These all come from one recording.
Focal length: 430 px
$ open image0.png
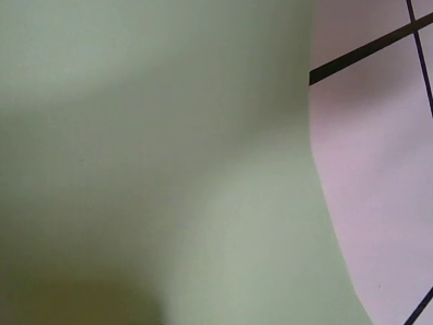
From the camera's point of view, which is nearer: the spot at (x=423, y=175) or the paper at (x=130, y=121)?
paper at (x=130, y=121)

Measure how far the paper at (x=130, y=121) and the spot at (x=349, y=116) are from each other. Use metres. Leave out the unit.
0.084

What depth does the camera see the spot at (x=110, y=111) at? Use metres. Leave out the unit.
0.088

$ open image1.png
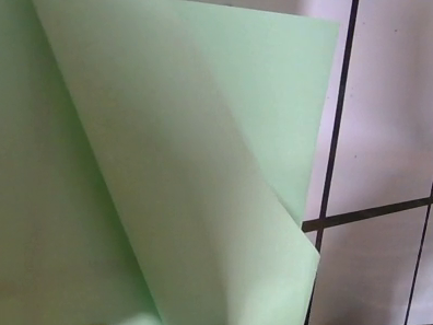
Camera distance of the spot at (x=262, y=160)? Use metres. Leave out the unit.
0.117

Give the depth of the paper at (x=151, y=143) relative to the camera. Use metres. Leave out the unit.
0.086

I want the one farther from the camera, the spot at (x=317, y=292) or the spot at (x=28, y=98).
spot at (x=317, y=292)

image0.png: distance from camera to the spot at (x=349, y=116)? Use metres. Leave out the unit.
0.148

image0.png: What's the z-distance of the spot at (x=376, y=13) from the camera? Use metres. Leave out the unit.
0.162

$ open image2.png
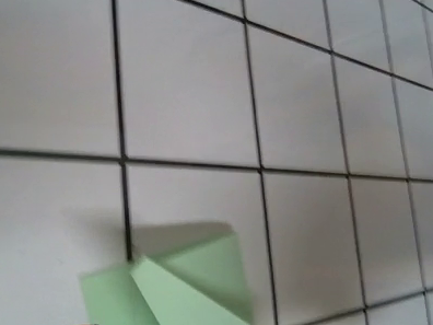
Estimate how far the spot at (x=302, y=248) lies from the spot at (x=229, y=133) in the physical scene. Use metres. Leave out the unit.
0.092

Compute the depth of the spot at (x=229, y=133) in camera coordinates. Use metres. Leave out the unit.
0.263

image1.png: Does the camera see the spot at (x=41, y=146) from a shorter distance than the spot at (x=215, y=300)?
yes

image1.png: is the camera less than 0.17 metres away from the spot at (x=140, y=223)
yes

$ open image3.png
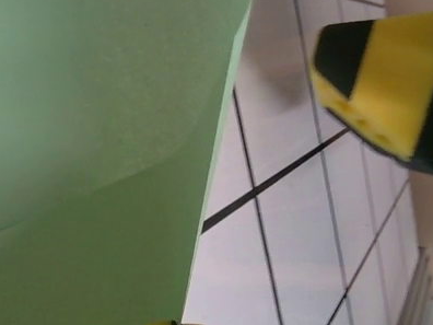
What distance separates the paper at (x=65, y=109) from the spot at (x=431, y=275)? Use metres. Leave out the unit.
0.635

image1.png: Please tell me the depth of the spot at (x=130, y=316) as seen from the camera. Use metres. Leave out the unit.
0.093

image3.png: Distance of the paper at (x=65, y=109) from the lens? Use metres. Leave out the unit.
0.105

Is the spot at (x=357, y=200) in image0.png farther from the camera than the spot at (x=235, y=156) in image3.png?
no

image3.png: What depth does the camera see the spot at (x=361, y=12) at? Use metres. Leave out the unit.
0.414

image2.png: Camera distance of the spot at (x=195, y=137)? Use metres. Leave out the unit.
0.244

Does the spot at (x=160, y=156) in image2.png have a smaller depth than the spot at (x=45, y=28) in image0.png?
no

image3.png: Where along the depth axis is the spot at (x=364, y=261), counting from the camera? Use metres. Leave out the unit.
0.343

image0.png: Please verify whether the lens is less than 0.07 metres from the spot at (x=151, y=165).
no

